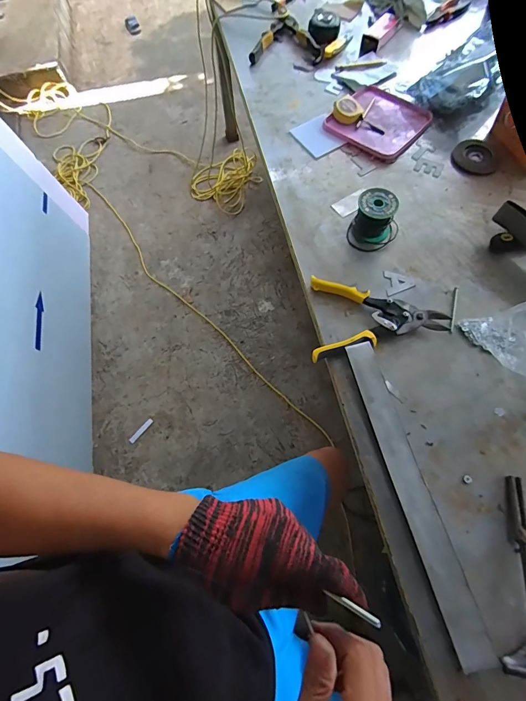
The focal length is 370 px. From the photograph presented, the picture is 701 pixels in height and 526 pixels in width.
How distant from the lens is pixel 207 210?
5.798 feet

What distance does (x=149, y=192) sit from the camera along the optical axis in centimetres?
180.1

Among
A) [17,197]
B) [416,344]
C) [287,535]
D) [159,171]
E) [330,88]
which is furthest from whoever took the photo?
[159,171]

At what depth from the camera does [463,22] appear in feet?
3.305

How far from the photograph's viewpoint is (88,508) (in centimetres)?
32.2

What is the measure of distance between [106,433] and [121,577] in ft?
3.590

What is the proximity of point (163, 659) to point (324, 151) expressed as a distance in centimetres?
88.2

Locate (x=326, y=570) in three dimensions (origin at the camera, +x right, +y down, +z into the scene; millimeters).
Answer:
(49, 168, 286)

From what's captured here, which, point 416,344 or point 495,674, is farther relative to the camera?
point 416,344

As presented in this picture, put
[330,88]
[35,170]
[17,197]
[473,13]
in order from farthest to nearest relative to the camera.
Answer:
1. [35,170]
2. [17,197]
3. [473,13]
4. [330,88]

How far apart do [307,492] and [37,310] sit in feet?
3.529

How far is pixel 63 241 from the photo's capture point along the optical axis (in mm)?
1477

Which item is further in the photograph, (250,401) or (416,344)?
(250,401)

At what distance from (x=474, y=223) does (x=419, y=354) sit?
1.020 ft

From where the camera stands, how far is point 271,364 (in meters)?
1.427

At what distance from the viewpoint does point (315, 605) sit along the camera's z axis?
0.292m

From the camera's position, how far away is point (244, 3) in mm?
1061

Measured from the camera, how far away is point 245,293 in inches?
61.57

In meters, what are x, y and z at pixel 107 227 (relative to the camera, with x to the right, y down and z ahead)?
(-0.718, -0.567, 1.722)

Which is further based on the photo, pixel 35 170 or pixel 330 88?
pixel 35 170

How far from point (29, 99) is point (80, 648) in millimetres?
2564

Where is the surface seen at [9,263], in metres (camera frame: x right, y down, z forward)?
(-0.796, -0.272, 1.176)

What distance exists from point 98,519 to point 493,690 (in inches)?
19.25
